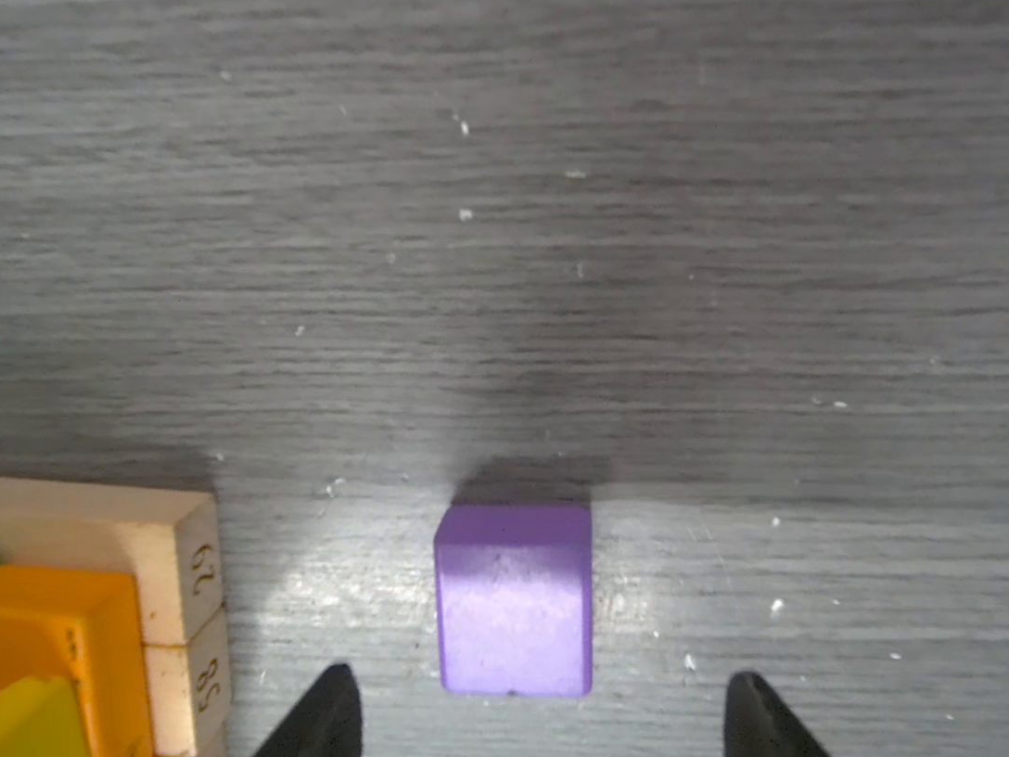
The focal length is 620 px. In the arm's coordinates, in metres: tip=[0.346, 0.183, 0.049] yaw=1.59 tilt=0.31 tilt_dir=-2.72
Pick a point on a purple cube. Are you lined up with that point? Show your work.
Purple cube: pixel (515, 603)
Spot straight below the gripper: (550, 615)
Gap right in the image ≈ -0.007 m
Gap up in the image ≈ 0.002 m
Image right, in the arm's axes = (cos(yaw), sin(yaw)) = (cos(1.59), sin(1.59)) = (-0.019, 1.000)
Image up, in the arm's axes = (-sin(yaw), cos(yaw)) = (-1.000, -0.019)
Move = gap right · image right + gap up · image up = -0.007 · (-0.019, 1.000) + 0.002 · (-1.000, -0.019) = (-0.002, -0.007) m
Target = tip + move = (0.346, 0.183) + (-0.002, -0.007) = (0.344, 0.176) m
Distance to move = √((-0.002)² + (-0.007)²) = 0.007 m
Lined up (within 0.02 m)? 0.007 < 0.02, so yes
